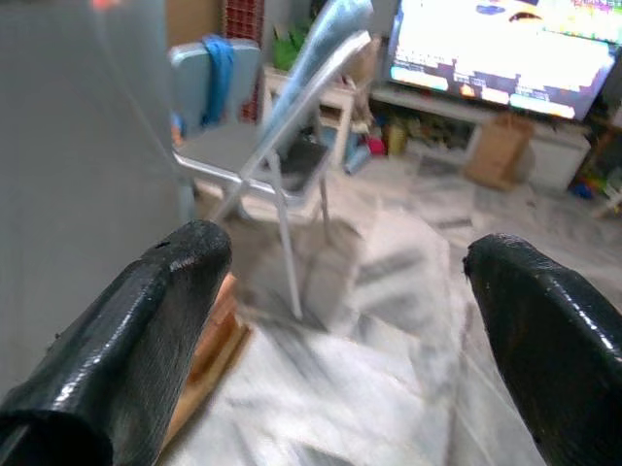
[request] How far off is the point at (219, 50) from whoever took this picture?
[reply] 1136 mm
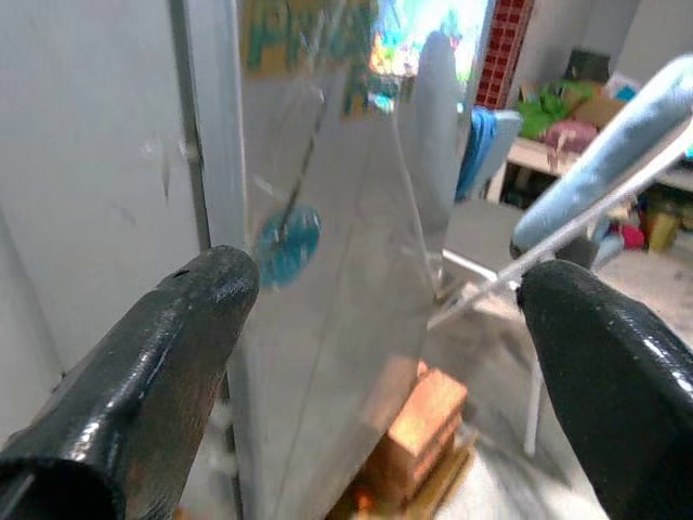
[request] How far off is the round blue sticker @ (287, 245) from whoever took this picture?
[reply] 347 mm
